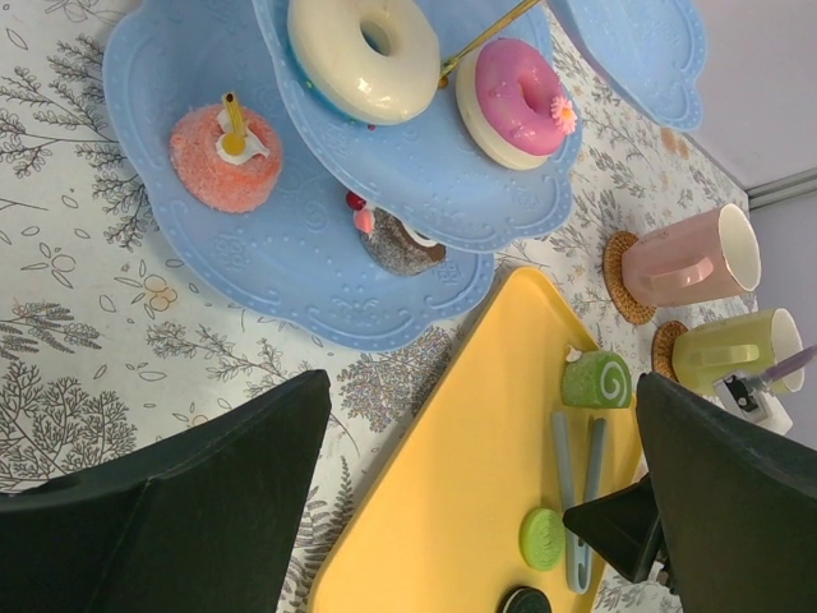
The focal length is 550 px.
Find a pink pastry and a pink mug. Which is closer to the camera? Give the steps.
Pink pastry: at (517, 111), depth ≈ 27.2 cm
Pink mug: at (693, 261), depth ≈ 47.4 cm
Compare the depths: 27.2 < 47.4
Closer to the camera: pink pastry
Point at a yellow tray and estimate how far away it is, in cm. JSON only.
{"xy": [427, 558], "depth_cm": 34.3}
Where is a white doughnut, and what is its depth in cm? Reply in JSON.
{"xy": [378, 83], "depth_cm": 21.5}
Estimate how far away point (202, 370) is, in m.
0.277
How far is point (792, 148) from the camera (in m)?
0.803
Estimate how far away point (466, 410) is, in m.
0.390
